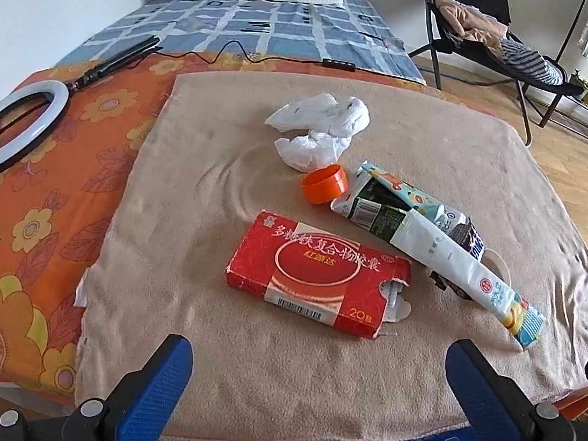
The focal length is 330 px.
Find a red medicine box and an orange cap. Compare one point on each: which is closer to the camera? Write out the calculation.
Red medicine box: pixel (318, 283), depth ≈ 26.6 cm
Orange cap: pixel (324, 182), depth ≈ 31.8 cm
Compare the depths: 26.6 < 31.8
Closer to the camera: red medicine box
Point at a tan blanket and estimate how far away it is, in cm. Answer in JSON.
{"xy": [449, 136], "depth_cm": 49.0}
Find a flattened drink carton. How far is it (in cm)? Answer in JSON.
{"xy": [385, 211], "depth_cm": 31.5}
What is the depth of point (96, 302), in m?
0.241
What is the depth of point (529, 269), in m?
0.349
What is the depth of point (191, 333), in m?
0.245
